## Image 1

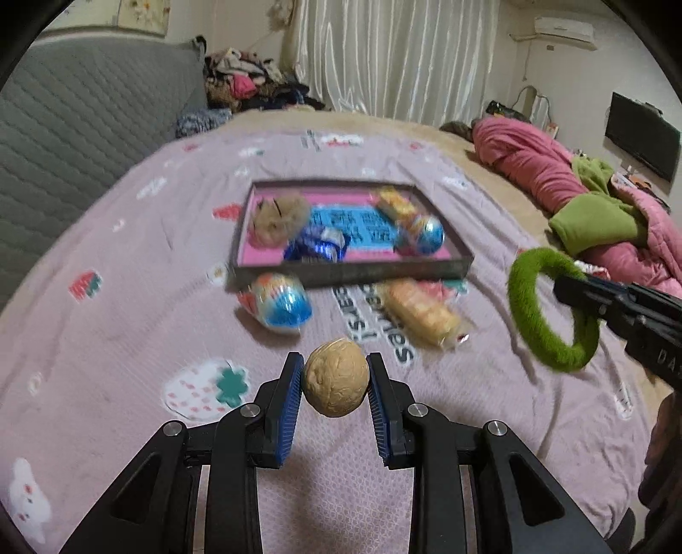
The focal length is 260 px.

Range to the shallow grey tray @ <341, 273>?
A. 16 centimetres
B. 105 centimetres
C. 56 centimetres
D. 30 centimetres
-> D.
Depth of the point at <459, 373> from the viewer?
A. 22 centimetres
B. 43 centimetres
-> A.
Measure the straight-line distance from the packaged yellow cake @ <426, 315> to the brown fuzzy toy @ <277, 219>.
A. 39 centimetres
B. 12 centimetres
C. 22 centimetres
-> C.
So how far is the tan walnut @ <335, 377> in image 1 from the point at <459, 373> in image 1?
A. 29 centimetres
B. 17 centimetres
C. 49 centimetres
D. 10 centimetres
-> B.
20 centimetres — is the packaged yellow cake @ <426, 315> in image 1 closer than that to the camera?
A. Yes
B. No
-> B.
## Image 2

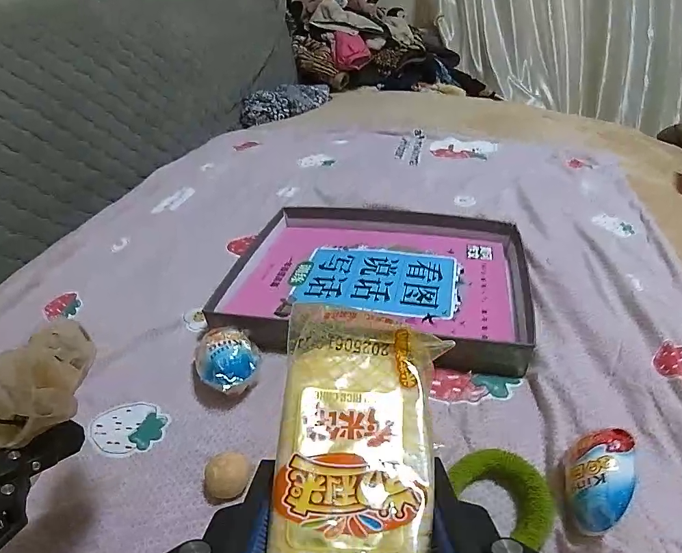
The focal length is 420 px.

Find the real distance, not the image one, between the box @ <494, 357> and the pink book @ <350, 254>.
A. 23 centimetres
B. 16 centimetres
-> A.
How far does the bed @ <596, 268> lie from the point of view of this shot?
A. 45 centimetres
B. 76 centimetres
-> A.
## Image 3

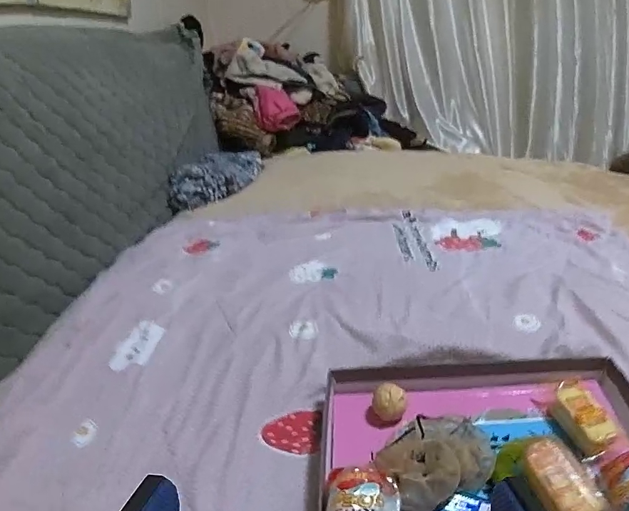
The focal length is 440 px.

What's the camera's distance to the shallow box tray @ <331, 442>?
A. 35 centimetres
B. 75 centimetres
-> A.
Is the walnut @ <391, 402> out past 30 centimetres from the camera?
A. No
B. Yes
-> B.
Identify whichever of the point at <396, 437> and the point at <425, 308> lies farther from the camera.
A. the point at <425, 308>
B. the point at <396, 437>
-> A.
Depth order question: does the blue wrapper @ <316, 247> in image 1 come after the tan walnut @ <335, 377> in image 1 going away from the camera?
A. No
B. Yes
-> B.
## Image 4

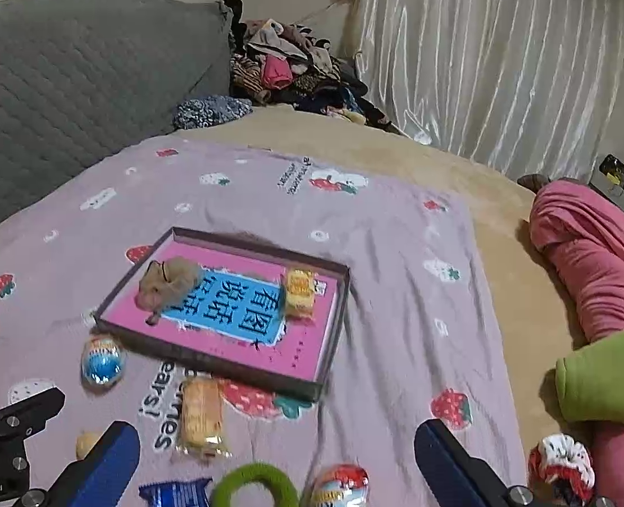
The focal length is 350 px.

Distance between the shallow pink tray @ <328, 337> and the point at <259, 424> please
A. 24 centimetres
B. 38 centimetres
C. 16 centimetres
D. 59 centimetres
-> C.
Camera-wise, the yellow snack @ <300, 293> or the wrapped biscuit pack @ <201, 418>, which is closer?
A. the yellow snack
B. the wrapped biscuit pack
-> B.
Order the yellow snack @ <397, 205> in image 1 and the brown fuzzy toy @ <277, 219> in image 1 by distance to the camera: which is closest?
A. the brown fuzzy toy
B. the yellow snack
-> A.
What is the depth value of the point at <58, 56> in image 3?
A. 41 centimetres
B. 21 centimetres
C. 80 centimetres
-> C.
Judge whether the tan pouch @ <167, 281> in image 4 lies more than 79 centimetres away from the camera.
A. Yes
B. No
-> B.
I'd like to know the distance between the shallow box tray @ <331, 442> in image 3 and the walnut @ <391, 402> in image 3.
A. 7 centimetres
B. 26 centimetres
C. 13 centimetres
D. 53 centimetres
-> A.
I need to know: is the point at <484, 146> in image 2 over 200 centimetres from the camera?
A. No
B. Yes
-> A.
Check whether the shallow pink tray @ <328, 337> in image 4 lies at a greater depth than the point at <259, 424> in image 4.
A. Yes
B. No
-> A.
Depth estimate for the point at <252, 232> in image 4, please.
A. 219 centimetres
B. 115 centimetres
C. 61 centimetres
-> C.
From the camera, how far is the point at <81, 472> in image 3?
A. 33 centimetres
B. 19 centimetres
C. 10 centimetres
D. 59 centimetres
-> A.
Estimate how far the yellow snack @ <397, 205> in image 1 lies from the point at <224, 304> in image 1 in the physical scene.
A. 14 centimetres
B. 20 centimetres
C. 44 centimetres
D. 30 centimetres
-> D.
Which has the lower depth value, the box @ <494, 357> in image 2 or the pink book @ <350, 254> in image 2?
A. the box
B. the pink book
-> A.
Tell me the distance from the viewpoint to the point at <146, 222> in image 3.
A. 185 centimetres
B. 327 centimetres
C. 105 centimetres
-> C.
